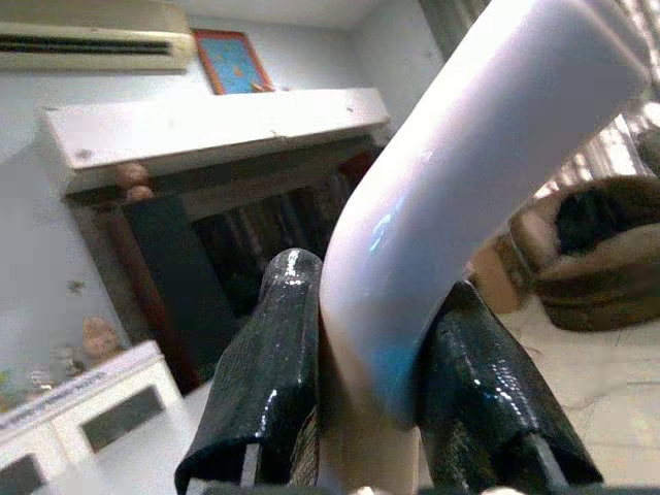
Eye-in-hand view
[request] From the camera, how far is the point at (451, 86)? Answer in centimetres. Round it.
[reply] 6 cm
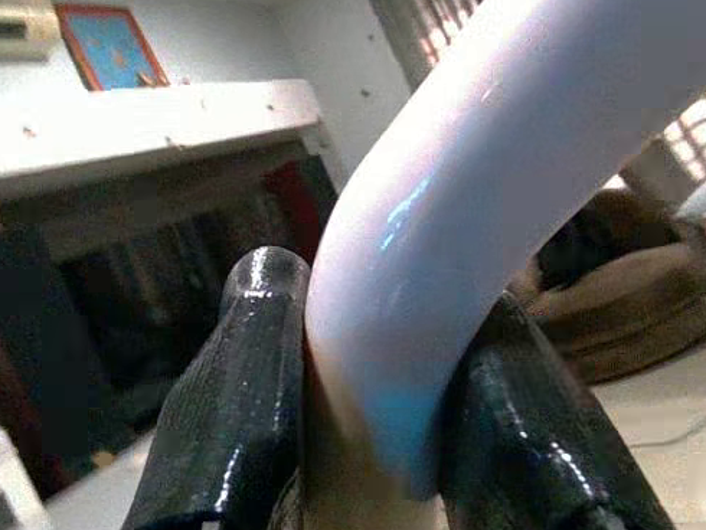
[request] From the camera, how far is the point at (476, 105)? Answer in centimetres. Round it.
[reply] 6 cm
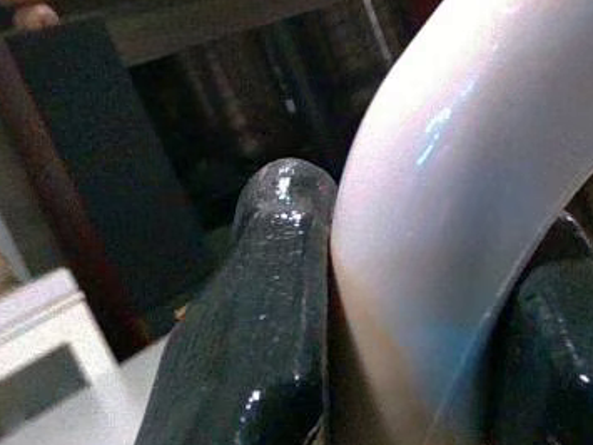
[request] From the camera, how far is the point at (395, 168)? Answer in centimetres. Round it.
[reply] 7 cm
